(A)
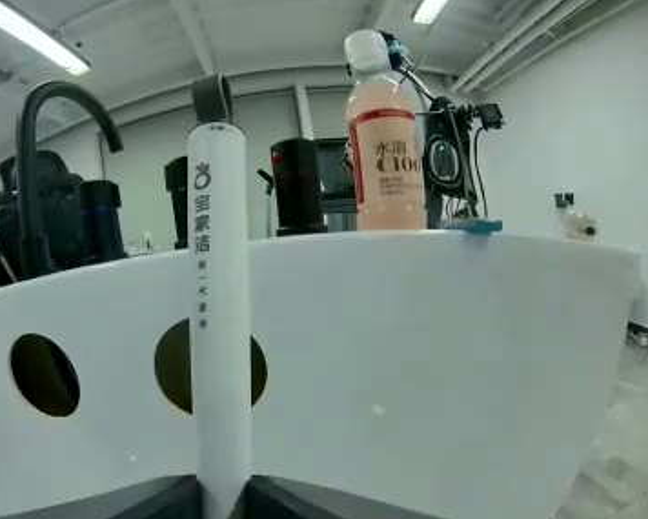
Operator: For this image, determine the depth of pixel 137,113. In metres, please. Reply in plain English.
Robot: 2.83 meters from the camera.
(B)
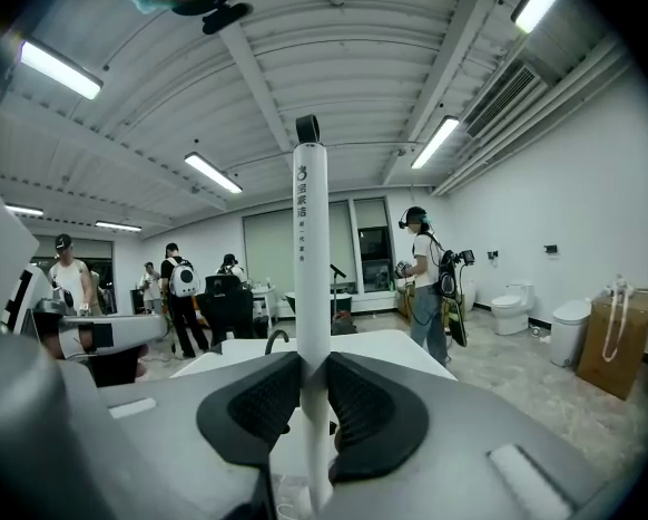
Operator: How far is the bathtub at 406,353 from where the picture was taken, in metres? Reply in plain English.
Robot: About 0.86 meters from the camera.
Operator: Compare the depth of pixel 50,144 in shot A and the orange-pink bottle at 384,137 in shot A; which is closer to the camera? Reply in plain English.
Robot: It looks like the orange-pink bottle at 384,137 in shot A is nearer.
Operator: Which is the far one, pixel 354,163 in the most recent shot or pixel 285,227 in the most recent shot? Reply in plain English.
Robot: Pixel 285,227 in the most recent shot is the farther one.
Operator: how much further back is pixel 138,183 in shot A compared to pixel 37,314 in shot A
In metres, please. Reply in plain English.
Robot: Close to 2.76 meters.
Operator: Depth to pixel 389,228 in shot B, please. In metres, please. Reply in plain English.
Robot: About 3.49 meters from the camera.
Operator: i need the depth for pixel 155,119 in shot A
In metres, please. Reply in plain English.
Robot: I'd say 2.96 meters.
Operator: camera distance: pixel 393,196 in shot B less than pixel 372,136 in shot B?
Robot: no
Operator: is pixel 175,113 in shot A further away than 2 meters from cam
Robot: yes
